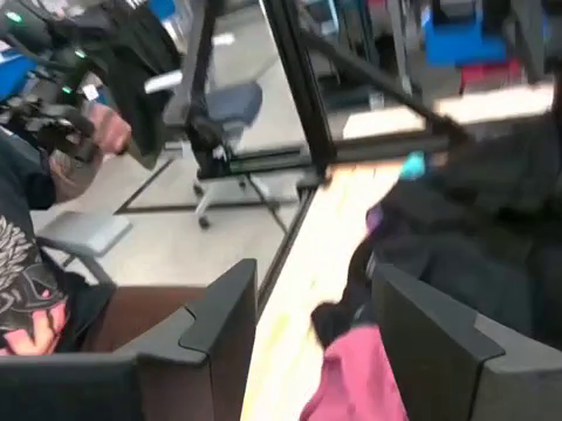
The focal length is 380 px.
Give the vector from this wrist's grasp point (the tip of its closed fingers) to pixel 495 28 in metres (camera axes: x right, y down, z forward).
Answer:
(0.148, -0.154, 0.171)

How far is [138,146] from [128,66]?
1.147 feet

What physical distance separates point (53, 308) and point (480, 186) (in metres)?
0.570

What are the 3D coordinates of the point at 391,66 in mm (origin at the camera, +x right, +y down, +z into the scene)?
(726, -947, 2489)

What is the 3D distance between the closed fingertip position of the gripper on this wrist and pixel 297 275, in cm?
37.6

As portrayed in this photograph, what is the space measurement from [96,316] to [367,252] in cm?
42.8

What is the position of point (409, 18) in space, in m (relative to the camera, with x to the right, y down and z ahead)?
(0.821, -1.233, 2.426)

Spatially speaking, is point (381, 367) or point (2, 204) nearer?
point (381, 367)

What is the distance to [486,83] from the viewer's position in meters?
1.816

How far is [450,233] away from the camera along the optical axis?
0.343 m

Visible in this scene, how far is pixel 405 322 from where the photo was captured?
0.085m

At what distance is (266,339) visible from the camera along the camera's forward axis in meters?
0.415

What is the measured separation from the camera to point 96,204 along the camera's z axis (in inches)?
110.39

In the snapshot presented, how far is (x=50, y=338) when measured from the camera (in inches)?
20.44

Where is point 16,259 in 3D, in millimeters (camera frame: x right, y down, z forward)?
(-352, 65, 503)

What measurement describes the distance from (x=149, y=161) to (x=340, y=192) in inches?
56.02

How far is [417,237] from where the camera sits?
0.350 meters

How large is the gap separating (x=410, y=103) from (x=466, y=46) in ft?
4.710

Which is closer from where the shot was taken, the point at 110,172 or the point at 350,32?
the point at 350,32

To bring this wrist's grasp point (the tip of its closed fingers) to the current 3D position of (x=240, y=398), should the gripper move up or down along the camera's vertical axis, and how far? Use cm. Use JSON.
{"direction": "down", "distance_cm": 2.2}

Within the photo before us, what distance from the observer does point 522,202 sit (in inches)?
14.29

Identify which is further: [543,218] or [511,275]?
[543,218]

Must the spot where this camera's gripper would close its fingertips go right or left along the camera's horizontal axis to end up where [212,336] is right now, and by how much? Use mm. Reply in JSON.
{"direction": "left", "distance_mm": 22}

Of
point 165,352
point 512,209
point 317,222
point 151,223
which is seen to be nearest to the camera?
point 165,352

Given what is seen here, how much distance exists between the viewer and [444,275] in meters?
0.310

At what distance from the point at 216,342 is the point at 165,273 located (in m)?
1.885

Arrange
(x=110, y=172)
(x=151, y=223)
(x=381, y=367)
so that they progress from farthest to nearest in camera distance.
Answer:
(x=110, y=172)
(x=151, y=223)
(x=381, y=367)
